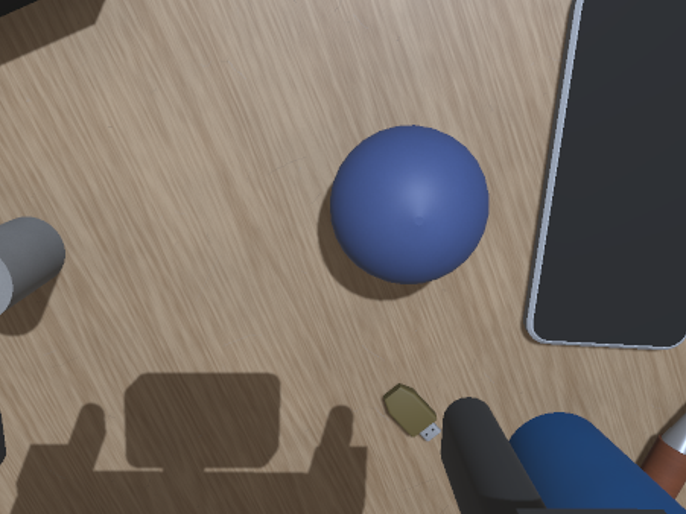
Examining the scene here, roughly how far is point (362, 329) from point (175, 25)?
0.142m

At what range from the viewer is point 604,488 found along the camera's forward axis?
226mm

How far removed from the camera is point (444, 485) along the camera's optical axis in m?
0.299

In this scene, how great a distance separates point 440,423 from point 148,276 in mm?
143

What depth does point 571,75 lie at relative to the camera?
24.9cm

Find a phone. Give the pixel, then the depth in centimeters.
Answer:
(638, 158), 25.7 centimeters

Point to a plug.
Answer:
(411, 411)

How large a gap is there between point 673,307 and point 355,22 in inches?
6.75

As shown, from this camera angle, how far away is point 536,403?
11.41 inches

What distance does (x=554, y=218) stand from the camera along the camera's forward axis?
0.857ft

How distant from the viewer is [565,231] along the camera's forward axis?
0.862 ft

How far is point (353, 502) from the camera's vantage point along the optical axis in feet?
0.984

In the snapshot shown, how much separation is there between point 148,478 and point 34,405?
0.061m

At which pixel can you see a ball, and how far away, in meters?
[409,204], 0.210 meters

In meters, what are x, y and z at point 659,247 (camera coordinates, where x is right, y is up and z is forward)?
(0.126, 0.004, 0.265)

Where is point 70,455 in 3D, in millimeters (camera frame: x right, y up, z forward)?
(-124, -90, 290)

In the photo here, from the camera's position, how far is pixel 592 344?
0.275 meters
